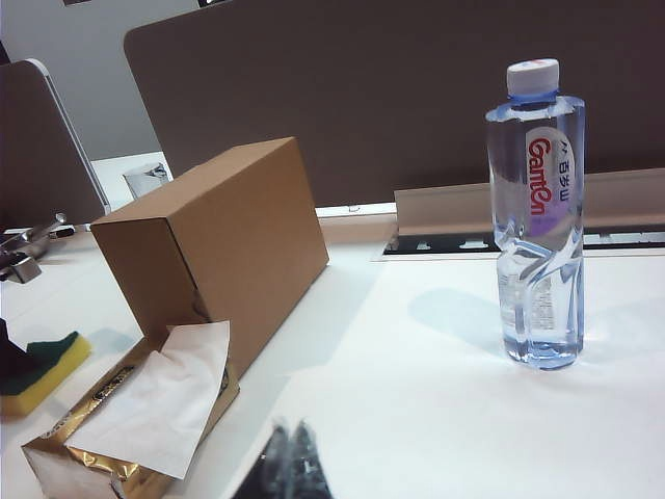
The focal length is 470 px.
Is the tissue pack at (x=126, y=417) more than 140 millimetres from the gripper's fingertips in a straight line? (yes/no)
Yes
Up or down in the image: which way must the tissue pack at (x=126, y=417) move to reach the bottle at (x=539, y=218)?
up
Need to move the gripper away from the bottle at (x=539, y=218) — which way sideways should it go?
left
